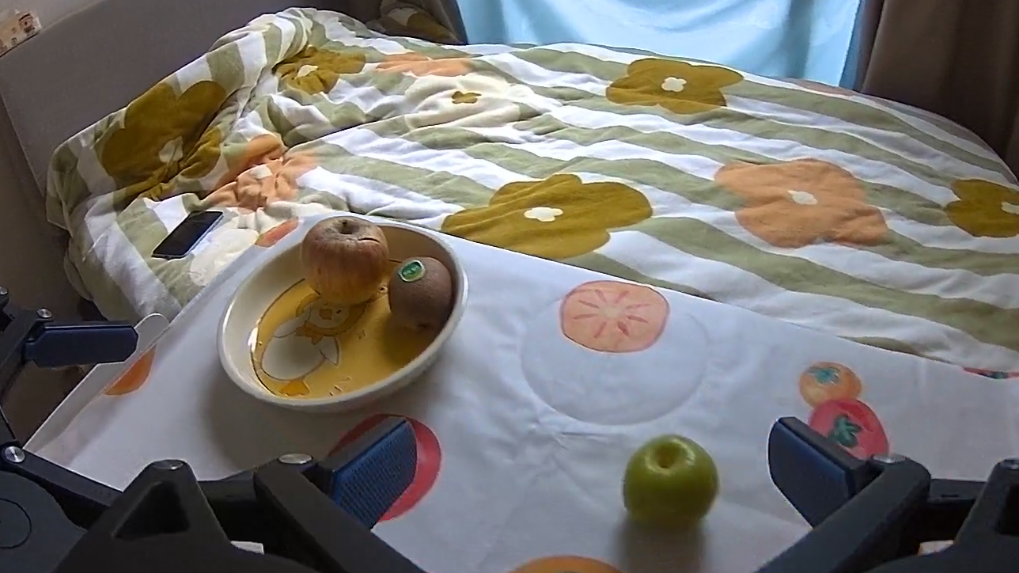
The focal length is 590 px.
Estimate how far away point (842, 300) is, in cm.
72.8
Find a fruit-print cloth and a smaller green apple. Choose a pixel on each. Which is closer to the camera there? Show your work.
Fruit-print cloth: at (533, 411), depth ≈ 38.2 cm
Smaller green apple: at (669, 478), depth ≈ 29.1 cm
Comparison: 29.1 < 38.2
Answer: smaller green apple
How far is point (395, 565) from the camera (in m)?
0.063
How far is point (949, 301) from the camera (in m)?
0.709
